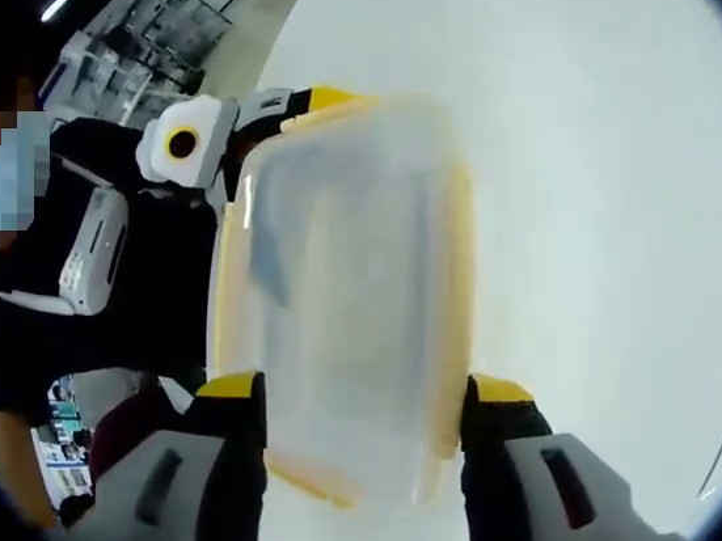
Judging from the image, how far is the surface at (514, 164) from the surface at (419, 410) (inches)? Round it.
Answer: About 7 in, straight-line.
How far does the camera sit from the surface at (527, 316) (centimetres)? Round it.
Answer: It's roughly 14 cm from the lens.
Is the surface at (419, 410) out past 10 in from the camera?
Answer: nope
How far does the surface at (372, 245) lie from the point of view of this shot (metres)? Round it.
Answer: 0.19 m from the camera.
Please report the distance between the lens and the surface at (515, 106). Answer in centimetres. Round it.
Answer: Close to 15 cm.
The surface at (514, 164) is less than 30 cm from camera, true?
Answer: yep
